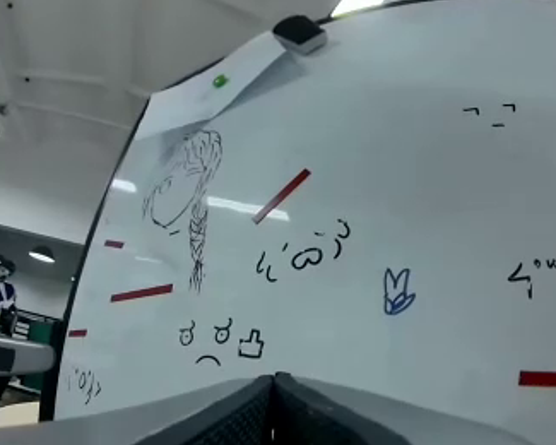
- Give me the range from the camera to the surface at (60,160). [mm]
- ~2928 millimetres
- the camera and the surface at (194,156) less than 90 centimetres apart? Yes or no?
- yes
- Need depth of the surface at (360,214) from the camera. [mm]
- ~228 millimetres
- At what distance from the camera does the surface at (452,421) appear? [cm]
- ~12.6 centimetres
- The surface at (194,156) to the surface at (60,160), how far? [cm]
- ~391.0 centimetres
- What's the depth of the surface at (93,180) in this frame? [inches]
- ~126.0 inches
